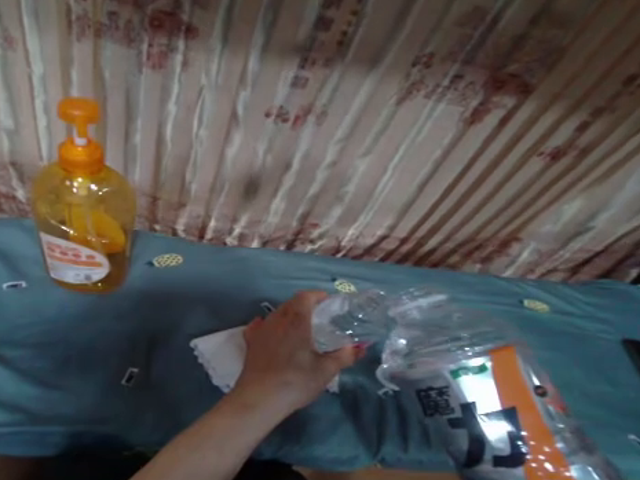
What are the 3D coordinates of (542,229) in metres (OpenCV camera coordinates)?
(0.534, -0.026, 1.277)

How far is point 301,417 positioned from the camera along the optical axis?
0.429 m

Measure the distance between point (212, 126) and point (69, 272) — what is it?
0.523 meters

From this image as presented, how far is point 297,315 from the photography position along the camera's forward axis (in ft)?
1.097

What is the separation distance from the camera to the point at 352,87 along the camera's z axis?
81.7 centimetres

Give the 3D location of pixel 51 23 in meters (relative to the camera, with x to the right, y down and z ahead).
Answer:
(-0.451, -0.484, 0.702)

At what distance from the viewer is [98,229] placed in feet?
1.363

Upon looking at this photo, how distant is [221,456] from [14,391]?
9.18 inches

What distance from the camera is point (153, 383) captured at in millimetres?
396

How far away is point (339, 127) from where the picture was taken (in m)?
0.883

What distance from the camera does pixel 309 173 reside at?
0.942 m

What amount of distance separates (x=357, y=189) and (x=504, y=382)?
762 mm

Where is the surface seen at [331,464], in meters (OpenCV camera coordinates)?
(0.011, 0.283, 0.410)

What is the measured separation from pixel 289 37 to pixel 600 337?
0.754m

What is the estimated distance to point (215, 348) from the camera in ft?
1.479

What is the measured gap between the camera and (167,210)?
3.154 feet
